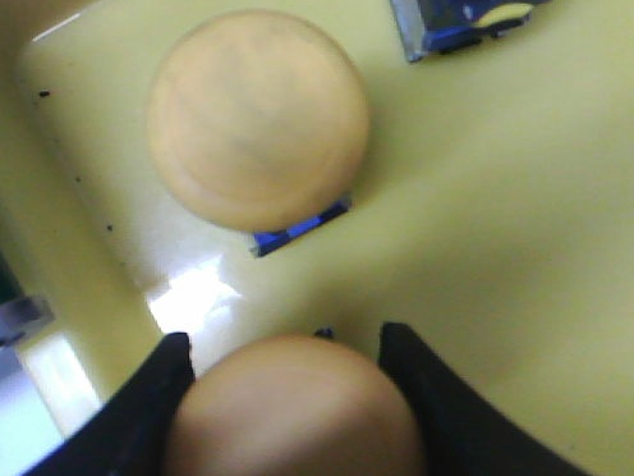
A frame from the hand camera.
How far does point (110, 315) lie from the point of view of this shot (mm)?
Estimated at 162 mm.
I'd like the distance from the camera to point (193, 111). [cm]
About 10.3 cm from the camera.
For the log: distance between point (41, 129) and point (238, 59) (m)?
They're about 0.098 m apart.
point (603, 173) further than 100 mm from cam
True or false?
True
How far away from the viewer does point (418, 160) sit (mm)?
The depth is 183 mm.
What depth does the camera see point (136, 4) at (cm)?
18.1 cm or so.
